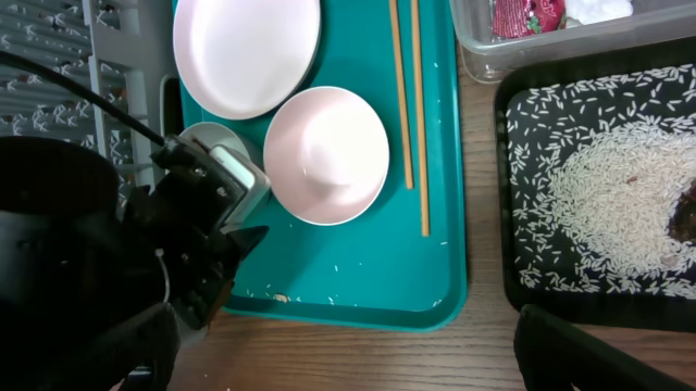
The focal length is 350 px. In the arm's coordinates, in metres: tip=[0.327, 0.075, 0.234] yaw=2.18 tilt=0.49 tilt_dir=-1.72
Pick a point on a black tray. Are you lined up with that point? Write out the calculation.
Black tray: at (660, 313)
Where the gripper would land: (443, 210)
Offset right in the image: about 0.157 m
Offset up in the image: about -0.067 m
Image right, in the arm's axes = (cos(yaw), sin(yaw)) = (cos(2.18), sin(2.18)) = (-0.572, 0.820)
Image up, in the arm's axes = (-sin(yaw), cos(yaw)) = (-0.820, -0.572)
Move = offset right * image right + offset up * image up = 0.157 * (-0.572, 0.820) + (-0.067) * (-0.820, -0.572) = (-0.035, 0.167) m
New position = tip + move = (0.327, 0.075) + (-0.035, 0.167) = (0.292, 0.242) m
Length of the move = sqrt((-0.035)^2 + 0.167^2) = 0.171 m
Lined up (within 0.02 m)? 0.171 >= 0.02, so no
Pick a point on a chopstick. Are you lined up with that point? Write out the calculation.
Chopstick: at (405, 134)
Where the gripper would land: (443, 210)
Offset right in the image: about -0.036 m
Offset up in the image: about 0.068 m
Image right, in the arm's axes = (cos(yaw), sin(yaw)) = (cos(2.18), sin(2.18)) = (-0.572, 0.820)
Image up, in the arm's axes = (-sin(yaw), cos(yaw)) = (-0.820, -0.572)
Move = offset right * image right + offset up * image up = -0.036 * (-0.572, 0.820) + 0.068 * (-0.820, -0.572) = (-0.035, -0.068) m
New position = tip + move = (0.327, 0.075) + (-0.035, -0.068) = (0.292, 0.007) m
Length of the move = sqrt((-0.035)^2 + (-0.068)^2) = 0.076 m
Lined up (within 0.02 m)? 0.076 >= 0.02, so no
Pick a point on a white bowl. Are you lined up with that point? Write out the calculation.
White bowl: at (245, 39)
Where the gripper would land: (443, 210)
Offset right in the image: about -0.212 m
Offset up in the image: about 0.173 m
Image right, in the arm's axes = (cos(yaw), sin(yaw)) = (cos(2.18), sin(2.18)) = (-0.572, 0.820)
Image up, in the arm's axes = (-sin(yaw), cos(yaw)) = (-0.820, -0.572)
Move = offset right * image right + offset up * image up = -0.212 * (-0.572, 0.820) + 0.173 * (-0.820, -0.572) = (-0.021, -0.273) m
New position = tip + move = (0.327, 0.075) + (-0.021, -0.273) = (0.306, -0.198) m
Length of the move = sqrt((-0.021)^2 + (-0.273)^2) = 0.274 m
Lined up (within 0.02 m)? 0.274 >= 0.02, so no
